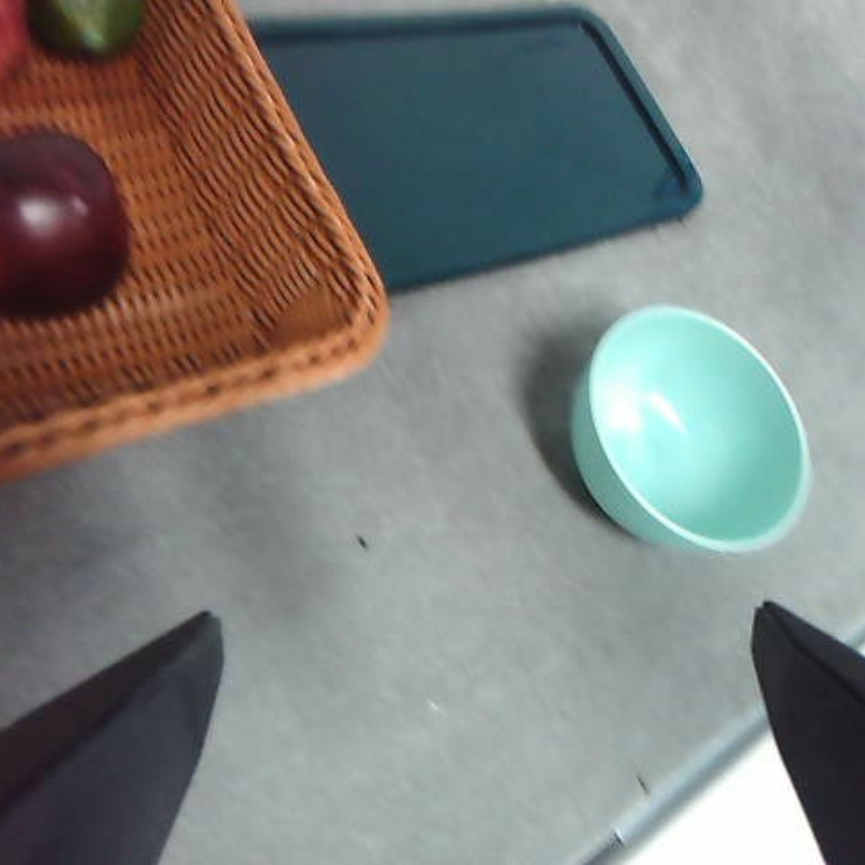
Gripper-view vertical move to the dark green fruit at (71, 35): Up.
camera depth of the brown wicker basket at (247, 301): 0.36 m.
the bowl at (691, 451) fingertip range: 0.33 m.
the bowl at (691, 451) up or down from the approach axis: Down.
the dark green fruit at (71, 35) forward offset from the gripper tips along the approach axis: 0.27 m.
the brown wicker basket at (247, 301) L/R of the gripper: Left.
